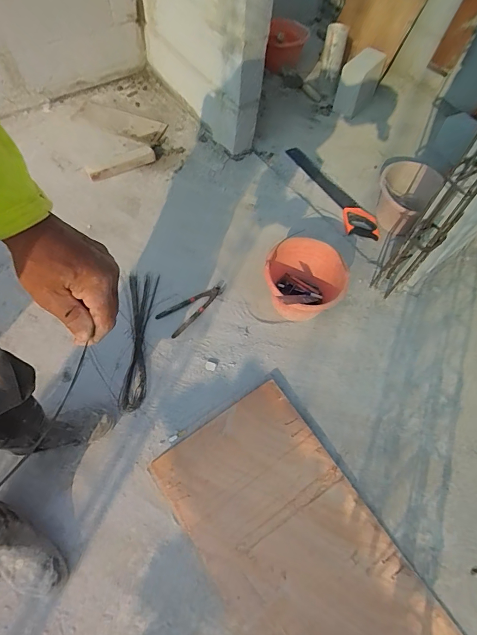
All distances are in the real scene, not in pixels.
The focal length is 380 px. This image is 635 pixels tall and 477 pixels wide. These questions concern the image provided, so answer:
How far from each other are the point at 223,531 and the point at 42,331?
0.734m

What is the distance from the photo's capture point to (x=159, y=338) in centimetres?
112.3

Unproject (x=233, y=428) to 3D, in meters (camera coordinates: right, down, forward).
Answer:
(-0.014, 0.291, 0.998)

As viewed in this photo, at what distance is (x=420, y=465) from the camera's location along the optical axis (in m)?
0.999

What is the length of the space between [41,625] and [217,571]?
0.372 metres

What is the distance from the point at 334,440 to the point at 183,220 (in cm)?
92.3

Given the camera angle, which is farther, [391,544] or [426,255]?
[426,255]

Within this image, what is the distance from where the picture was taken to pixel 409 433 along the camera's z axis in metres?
1.036

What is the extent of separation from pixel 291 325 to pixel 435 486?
0.565 meters

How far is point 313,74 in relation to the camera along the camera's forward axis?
1.780m

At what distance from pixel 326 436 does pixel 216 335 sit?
1.382 ft

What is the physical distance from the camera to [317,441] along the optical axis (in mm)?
981

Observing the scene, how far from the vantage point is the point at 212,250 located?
1.336 metres

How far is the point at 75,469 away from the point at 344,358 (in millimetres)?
778

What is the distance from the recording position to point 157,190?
1.492 m

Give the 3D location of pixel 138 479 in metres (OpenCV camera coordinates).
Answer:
(-0.247, 0.399, 0.933)

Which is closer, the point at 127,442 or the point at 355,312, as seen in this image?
the point at 127,442

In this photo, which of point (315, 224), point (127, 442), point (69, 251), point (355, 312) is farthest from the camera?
point (315, 224)

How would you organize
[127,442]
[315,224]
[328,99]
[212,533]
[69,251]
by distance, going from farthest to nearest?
[328,99] > [315,224] > [127,442] > [212,533] > [69,251]

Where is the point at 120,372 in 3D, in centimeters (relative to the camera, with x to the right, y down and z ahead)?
(-33.2, 15.5, 106.6)

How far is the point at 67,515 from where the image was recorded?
88.3 centimetres

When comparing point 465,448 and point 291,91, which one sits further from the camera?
point 291,91

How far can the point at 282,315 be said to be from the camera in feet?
3.848
